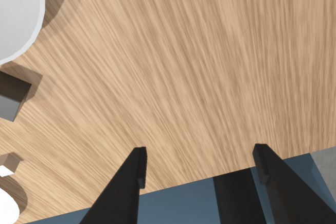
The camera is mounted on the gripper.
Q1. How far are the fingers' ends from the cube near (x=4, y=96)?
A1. 18.3 cm

